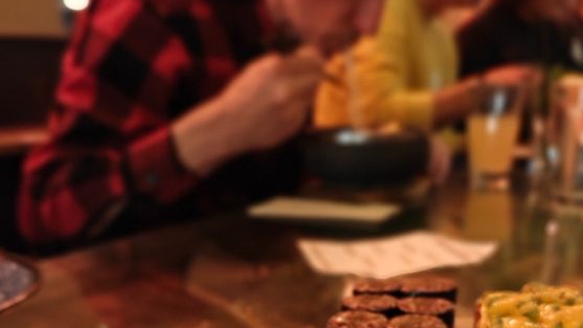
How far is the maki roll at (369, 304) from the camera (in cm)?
46.8
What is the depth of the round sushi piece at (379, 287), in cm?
48.9
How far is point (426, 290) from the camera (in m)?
0.481
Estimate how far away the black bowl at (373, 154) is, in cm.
81.4
